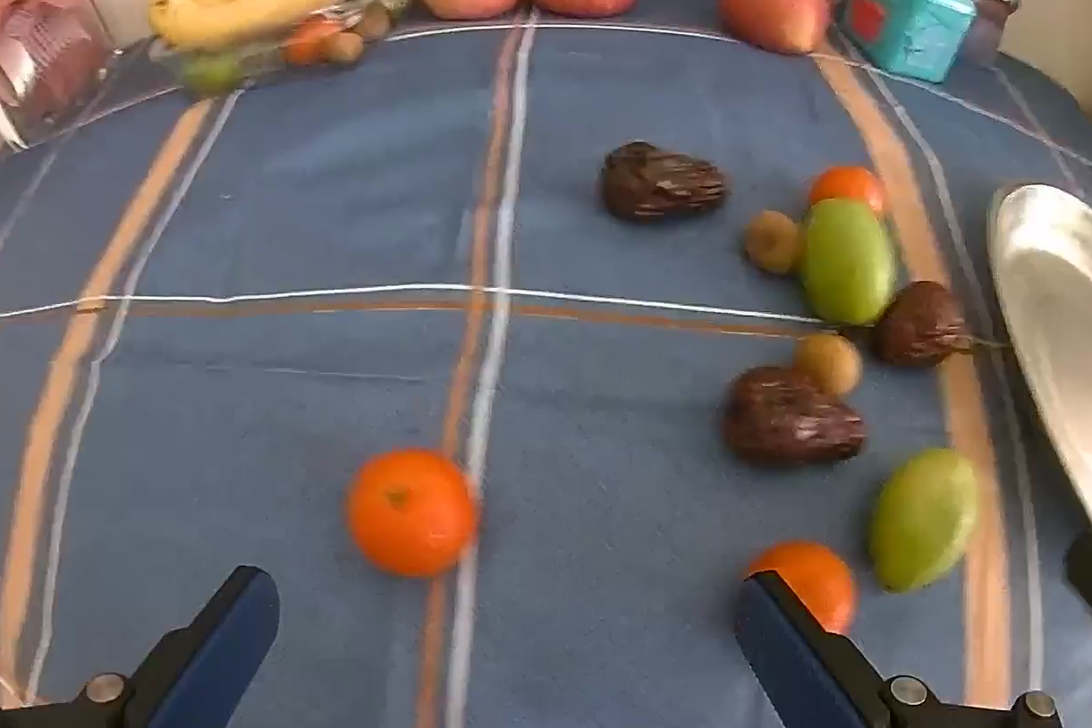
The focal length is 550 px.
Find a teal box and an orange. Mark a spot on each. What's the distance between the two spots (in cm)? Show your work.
Teal box: at (886, 24), depth ≈ 23.4 cm
Orange: at (410, 504), depth ≈ 16.1 cm
Offset in the image plane ≈ 41.1 cm
Depth offset = 23.4 − 16.1 = 7.3 cm
Total distance = √(offset in the image plane² + depth offset²) = √(41.1² + 7.3²) = 41.7 cm
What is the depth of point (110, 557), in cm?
19.3
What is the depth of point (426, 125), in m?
0.26
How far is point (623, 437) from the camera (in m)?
0.19
